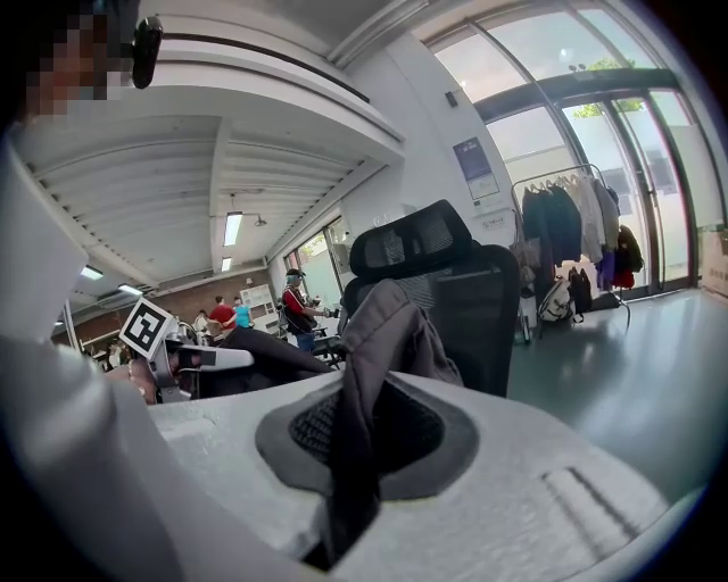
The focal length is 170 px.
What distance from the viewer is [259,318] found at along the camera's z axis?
15.205 ft

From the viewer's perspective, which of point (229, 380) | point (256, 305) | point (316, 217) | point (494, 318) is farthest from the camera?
point (256, 305)

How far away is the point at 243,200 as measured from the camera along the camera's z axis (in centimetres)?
217.7

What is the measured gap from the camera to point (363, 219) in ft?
8.548

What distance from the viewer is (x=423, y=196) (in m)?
1.949

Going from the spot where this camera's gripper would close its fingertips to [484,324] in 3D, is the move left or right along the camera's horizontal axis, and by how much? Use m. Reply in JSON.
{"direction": "right", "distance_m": 0.287}

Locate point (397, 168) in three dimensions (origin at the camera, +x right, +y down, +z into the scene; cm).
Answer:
(41.9, -160.2, 207.2)

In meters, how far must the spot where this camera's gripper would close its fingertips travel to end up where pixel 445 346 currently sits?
0.394

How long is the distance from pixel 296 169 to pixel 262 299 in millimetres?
4067

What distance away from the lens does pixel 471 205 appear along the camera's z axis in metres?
1.635

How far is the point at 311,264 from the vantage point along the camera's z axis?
4.314m

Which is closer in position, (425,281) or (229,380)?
(229,380)

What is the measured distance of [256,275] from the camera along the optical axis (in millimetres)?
4695

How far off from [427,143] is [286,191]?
7.128 ft

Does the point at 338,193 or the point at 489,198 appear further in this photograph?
the point at 338,193

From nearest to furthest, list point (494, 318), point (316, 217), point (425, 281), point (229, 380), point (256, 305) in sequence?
point (229, 380) < point (494, 318) < point (425, 281) < point (316, 217) < point (256, 305)

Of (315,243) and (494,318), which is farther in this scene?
(315,243)

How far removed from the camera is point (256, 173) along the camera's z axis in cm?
173.4

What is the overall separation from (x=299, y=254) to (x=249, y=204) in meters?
2.272

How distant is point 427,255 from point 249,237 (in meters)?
4.339

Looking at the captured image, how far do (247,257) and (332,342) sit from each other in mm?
4434

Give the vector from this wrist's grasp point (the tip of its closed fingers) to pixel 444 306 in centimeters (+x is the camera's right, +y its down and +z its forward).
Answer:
(20.8, 0.0, 31.8)

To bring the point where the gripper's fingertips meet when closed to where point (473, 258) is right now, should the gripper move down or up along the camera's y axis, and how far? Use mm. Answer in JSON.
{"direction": "up", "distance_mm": 119}

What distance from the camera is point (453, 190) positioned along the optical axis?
5.616ft

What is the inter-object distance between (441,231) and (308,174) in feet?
8.347

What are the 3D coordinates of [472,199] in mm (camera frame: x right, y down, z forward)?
(1166, -955, 1612)

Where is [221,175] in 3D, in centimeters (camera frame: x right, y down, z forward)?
(-151.4, -115.1, 129.1)
